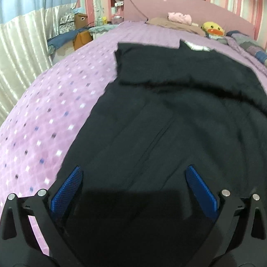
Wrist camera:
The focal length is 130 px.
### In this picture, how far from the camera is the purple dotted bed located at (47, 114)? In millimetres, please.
242 millimetres

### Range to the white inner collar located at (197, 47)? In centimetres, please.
41.1 centimetres

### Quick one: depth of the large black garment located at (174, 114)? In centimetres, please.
21.3 centimetres

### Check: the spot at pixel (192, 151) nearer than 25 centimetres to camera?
yes

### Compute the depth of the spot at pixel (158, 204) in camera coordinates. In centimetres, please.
12.1 centimetres

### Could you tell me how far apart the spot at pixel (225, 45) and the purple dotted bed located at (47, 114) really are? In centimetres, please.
165.7 centimetres

